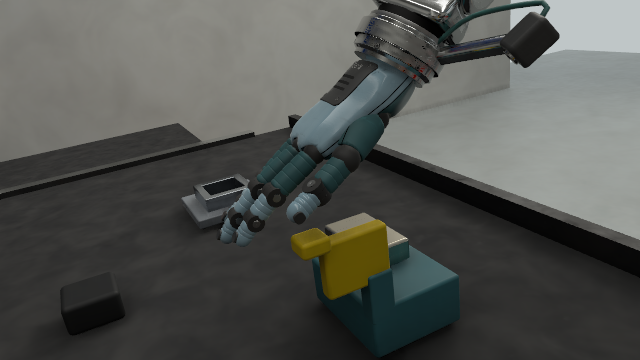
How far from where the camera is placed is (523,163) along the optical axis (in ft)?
9.952

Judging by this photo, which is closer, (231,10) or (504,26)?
(231,10)

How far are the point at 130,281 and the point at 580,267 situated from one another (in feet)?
1.451

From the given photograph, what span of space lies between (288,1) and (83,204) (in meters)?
3.227

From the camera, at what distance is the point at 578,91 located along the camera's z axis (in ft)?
14.689

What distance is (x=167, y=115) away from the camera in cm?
352.1

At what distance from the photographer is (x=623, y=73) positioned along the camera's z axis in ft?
16.119

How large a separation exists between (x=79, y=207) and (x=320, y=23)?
11.018 feet

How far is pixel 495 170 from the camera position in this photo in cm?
298.4

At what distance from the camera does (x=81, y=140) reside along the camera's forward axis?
3312 millimetres

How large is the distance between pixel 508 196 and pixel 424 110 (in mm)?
4085

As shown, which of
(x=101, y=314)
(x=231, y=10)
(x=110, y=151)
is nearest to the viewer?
(x=101, y=314)

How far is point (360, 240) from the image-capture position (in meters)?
0.335

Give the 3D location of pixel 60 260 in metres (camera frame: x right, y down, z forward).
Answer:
(-0.309, 0.096, 0.600)

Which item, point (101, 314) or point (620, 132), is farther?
point (620, 132)

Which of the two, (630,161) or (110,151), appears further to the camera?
(630,161)

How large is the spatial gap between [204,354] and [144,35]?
328.8 cm

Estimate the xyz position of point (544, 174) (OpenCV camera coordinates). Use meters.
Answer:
(1.264, -0.031, 2.839)

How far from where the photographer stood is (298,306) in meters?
0.452

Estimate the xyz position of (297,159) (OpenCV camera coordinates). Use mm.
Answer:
(-15, -13, 326)

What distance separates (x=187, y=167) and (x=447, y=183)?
1.534 ft

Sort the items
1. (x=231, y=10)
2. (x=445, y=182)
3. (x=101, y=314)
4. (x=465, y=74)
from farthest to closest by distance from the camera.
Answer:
(x=465, y=74) → (x=231, y=10) → (x=445, y=182) → (x=101, y=314)

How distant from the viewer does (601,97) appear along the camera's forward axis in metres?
4.198
